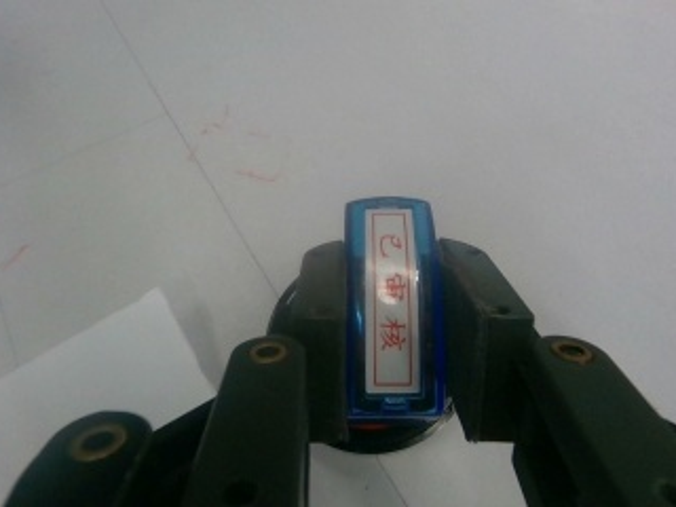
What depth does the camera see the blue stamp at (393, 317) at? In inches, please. 3.4 in.
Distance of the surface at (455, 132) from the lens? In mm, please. 211 mm.
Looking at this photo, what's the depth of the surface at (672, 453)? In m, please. 0.050 m.
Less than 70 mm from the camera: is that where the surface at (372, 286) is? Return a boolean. False
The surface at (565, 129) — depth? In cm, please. 20.9 cm.
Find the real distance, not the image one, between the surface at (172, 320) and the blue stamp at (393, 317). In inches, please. 4.3 in.
